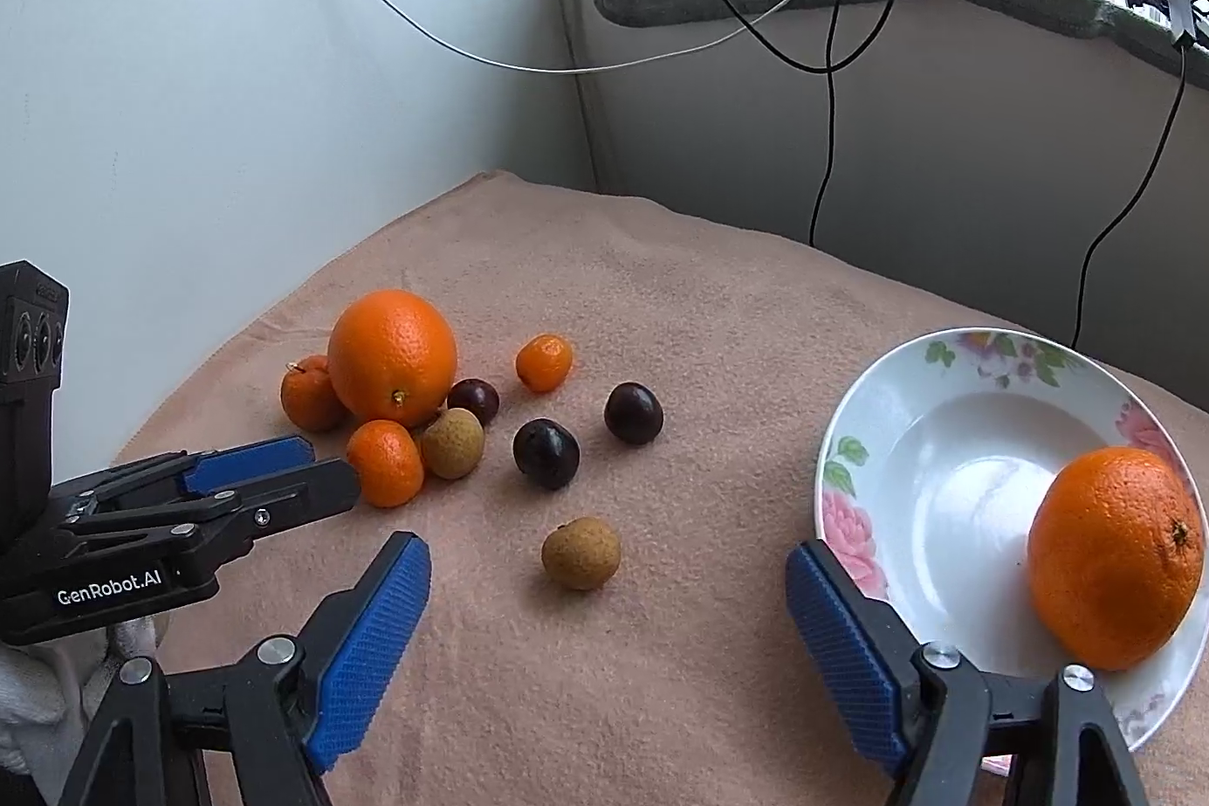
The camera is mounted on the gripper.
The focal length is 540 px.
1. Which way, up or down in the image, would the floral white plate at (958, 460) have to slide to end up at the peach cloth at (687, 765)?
down
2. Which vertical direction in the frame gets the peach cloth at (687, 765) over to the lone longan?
up
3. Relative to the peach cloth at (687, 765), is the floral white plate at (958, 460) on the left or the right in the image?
right
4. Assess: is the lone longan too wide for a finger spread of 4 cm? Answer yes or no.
no
